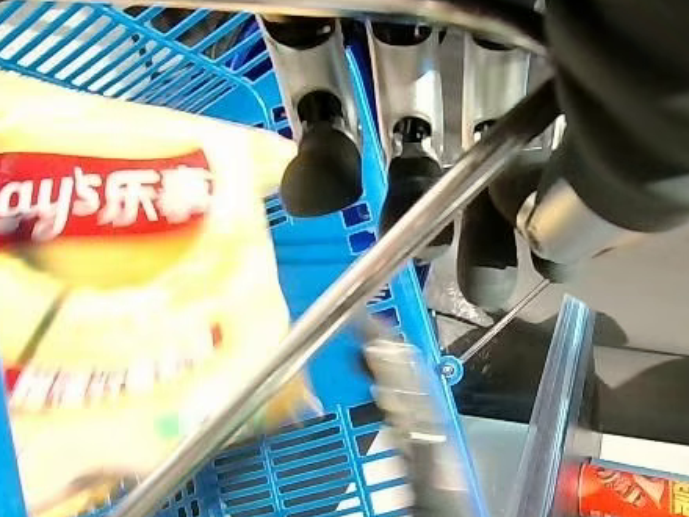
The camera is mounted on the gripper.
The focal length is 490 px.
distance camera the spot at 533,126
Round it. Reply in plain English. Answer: The camera sees the spot at 533,126 at a depth of 7 centimetres.
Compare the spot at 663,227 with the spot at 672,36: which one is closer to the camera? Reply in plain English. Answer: In the comparison between the spot at 663,227 and the spot at 672,36, the closer to the camera is the spot at 672,36.
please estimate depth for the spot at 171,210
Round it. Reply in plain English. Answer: From the lens, the spot at 171,210 is about 24 centimetres away.
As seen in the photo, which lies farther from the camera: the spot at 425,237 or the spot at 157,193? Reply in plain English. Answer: Depth comparison of the spot at 425,237 and the spot at 157,193: the farther is the spot at 157,193.
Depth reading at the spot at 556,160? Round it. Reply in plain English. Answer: The distance between the camera and the spot at 556,160 comes out to 8 centimetres.
